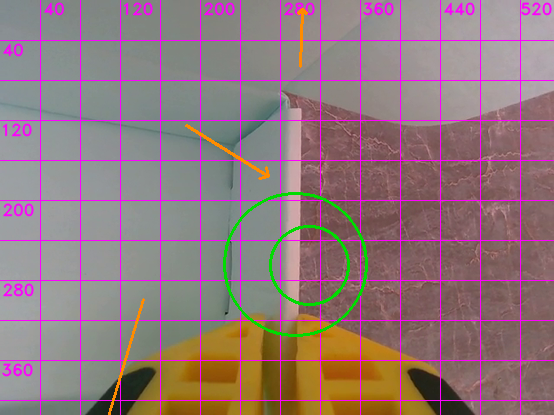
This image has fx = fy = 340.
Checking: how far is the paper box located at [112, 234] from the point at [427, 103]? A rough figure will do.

7 inches.

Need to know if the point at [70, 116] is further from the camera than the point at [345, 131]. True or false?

False.

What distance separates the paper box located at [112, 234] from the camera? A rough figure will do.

4 inches.

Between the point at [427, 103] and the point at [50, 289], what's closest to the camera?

The point at [50, 289].

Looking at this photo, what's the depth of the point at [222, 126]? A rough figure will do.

4 inches.

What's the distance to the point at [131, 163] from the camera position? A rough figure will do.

4 inches.

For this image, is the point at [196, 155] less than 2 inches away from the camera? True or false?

False.

